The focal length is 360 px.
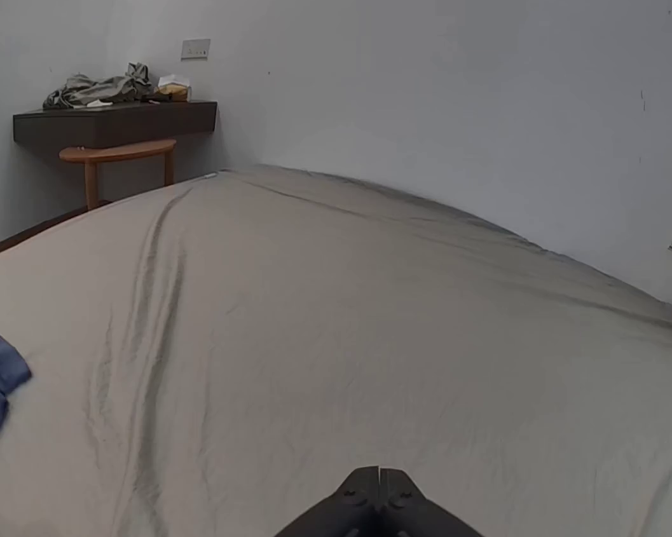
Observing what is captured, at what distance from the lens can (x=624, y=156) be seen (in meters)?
0.947

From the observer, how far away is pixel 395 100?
1.224 m

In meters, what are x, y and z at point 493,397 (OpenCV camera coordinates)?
(0.220, 0.178, 0.452)

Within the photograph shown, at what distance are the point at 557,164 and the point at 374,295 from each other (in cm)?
90.1

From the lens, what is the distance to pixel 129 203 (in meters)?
0.918

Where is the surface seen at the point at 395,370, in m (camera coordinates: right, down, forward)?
(0.081, 0.140, 0.480)

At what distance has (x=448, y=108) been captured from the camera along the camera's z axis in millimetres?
1162

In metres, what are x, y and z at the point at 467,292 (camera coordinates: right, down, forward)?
(0.278, 0.046, 0.730)

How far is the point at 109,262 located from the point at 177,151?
1272mm

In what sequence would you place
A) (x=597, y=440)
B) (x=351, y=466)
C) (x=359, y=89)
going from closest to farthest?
(x=351, y=466), (x=597, y=440), (x=359, y=89)

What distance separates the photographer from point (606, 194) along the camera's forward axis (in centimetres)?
101.6

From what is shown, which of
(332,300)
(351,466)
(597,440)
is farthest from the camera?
(332,300)

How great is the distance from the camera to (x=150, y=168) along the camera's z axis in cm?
141.5

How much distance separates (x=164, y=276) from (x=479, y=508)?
0.601 metres

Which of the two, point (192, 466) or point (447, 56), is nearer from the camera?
point (192, 466)

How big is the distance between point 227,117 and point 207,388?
142.8 cm

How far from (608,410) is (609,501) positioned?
0.197 meters

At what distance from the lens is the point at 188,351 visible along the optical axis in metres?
0.450

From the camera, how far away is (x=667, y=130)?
83.4 centimetres

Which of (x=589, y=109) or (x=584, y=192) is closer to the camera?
(x=589, y=109)

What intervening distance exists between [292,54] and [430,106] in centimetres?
59.3

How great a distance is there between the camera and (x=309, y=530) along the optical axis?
69 mm

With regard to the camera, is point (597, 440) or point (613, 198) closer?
point (597, 440)
